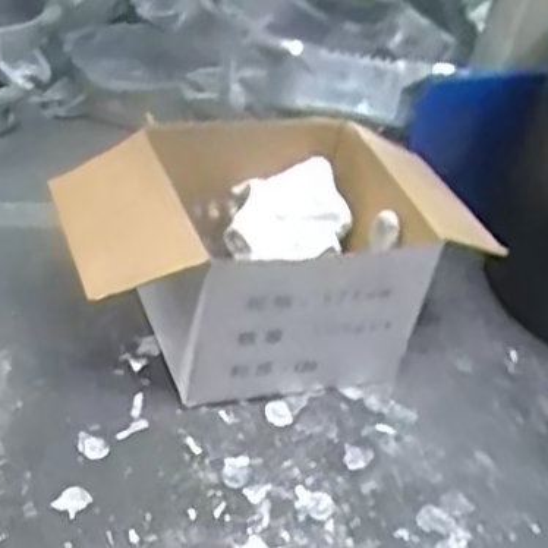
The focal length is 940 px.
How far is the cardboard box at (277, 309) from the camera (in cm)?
54.8
